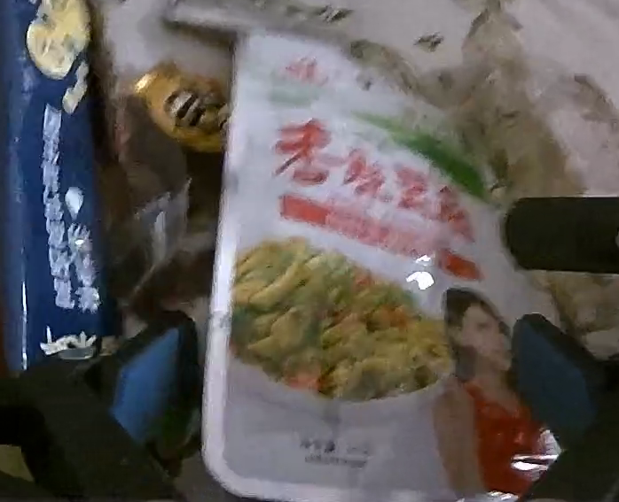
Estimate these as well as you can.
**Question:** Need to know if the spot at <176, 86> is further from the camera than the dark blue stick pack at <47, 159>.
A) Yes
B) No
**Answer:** A

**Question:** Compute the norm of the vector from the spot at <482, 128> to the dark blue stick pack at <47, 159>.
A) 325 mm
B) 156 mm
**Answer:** B

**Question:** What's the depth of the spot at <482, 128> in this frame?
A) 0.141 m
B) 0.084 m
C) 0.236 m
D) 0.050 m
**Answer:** C

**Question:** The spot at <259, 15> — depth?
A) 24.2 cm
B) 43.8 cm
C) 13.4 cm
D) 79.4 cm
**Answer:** A

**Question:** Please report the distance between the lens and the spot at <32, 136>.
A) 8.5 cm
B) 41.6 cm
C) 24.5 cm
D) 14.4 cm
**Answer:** D

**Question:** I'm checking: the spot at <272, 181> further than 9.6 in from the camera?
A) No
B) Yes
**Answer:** A

